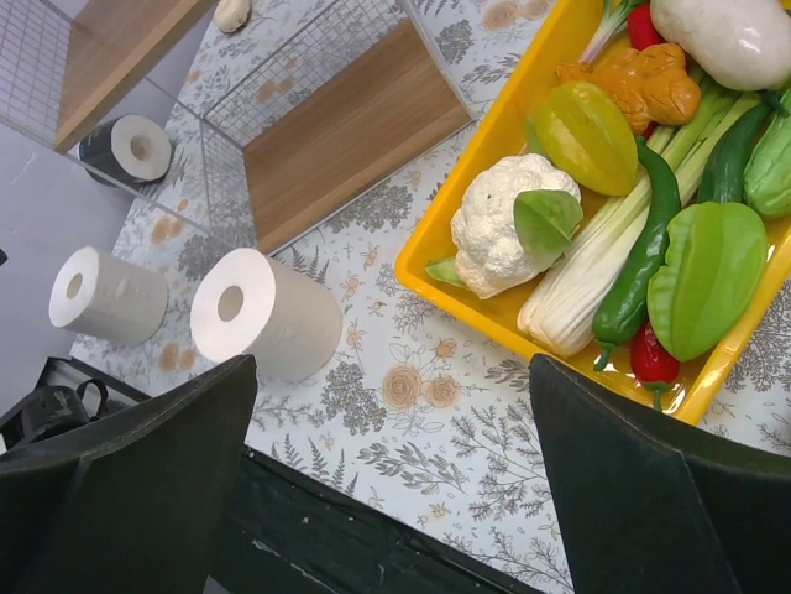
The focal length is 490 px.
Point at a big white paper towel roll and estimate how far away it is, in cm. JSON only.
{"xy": [256, 308], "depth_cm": 42.9}
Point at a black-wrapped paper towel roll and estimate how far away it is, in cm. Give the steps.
Pixel: (130, 149)
Edge pixels: (113, 178), (143, 117)
Size in pixels = sqrt((143 - 113)**2 + (178 - 117)**2) = 68 px
Real size ~ 10.6 cm
Distance = focal length * real size / size in pixels = 490 * 10.6 / 68 = 76.4 cm
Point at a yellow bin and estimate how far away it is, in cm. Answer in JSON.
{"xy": [566, 31], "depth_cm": 41.8}
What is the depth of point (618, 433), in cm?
8.9
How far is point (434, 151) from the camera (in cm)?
51.4
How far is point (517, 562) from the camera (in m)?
0.35
